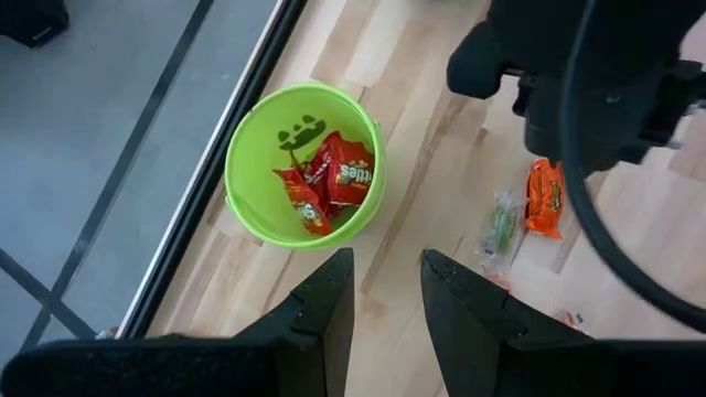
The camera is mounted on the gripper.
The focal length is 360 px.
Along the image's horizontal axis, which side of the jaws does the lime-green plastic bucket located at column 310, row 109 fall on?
Left
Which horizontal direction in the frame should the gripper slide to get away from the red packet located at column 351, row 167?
Right
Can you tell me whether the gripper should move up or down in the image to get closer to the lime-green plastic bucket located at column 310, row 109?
Up
